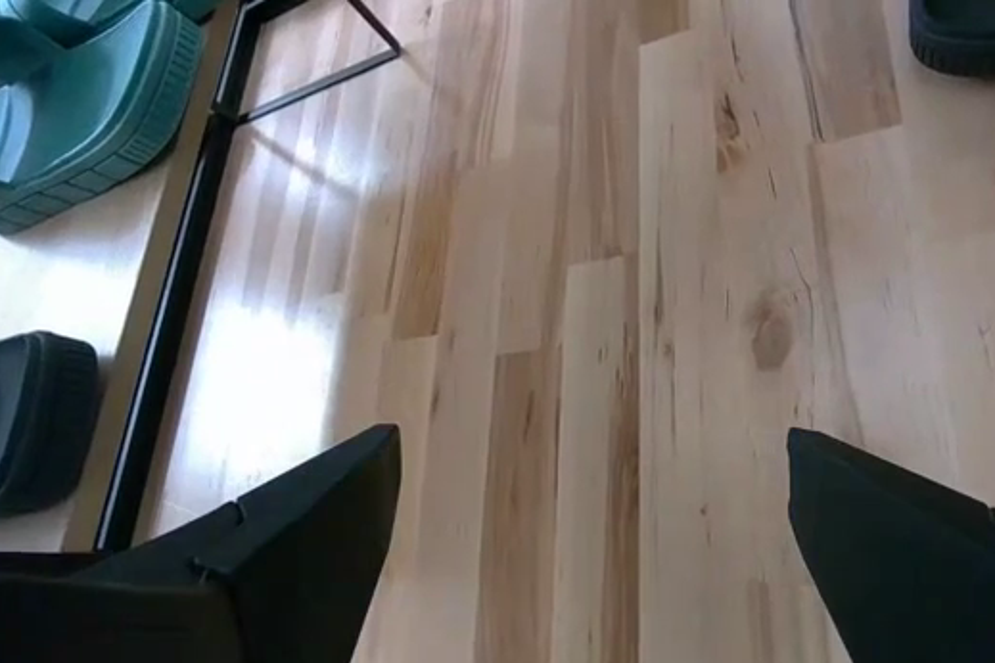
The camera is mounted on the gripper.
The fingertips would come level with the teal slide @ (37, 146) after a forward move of 29.4 cm.
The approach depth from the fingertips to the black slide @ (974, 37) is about 20.3 cm.
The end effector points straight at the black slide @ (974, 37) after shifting 17.6 cm to the right and 9.2 cm up.
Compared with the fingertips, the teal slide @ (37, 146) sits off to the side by 32.0 cm to the left.
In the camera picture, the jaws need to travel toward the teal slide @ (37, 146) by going up.
